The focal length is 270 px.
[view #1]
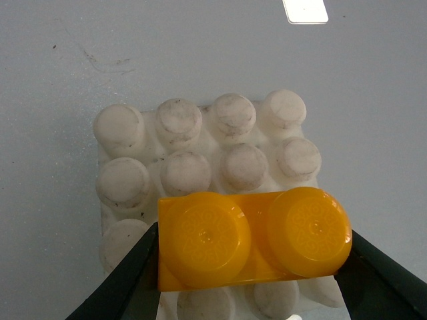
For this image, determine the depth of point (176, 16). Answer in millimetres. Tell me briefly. Estimated at 201 mm.
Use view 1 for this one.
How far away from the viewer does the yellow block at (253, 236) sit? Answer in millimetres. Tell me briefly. 83 mm or so.
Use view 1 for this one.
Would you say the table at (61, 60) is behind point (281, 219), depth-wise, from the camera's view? Yes
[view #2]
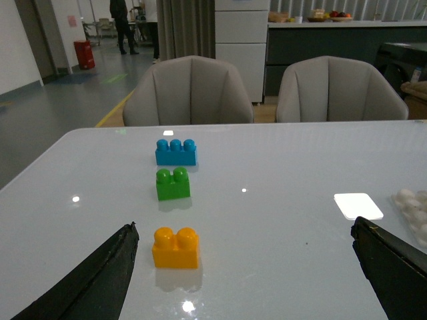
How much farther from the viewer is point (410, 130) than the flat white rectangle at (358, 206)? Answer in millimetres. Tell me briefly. Roughly 331 mm.
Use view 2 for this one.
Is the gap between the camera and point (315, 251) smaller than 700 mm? Yes
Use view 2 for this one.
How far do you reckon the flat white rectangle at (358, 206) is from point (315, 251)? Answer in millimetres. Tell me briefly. Around 156 mm, point to point.
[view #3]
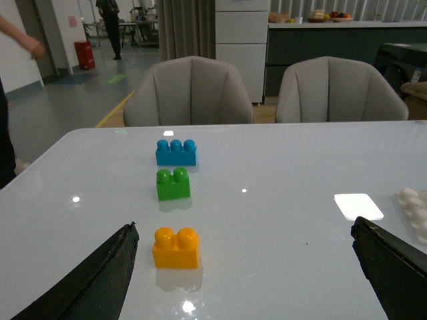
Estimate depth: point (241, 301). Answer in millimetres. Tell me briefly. Its depth is about 342 mm.
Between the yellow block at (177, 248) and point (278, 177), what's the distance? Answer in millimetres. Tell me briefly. About 317 mm.
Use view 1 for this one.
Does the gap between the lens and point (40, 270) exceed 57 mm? Yes
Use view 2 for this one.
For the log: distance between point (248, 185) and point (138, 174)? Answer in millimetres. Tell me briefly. Best guess: 255 mm.
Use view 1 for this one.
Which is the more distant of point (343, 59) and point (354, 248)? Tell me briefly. That's point (343, 59).
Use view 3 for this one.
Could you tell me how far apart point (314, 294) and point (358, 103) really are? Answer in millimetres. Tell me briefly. Best guess: 896 mm.
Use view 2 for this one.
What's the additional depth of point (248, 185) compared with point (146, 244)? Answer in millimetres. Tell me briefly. Looks like 145 mm.
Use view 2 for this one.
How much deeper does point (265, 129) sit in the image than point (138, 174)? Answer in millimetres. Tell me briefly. Roughly 224 mm farther from the camera.
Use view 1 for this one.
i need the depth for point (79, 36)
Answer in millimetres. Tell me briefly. It's roughly 186 mm from the lens.
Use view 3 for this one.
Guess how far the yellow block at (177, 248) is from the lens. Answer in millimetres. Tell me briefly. 368 mm, roughly.
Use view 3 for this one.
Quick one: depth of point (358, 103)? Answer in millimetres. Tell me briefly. Roughly 1024 mm.
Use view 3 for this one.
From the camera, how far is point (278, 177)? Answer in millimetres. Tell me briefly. Maybe 601 mm.
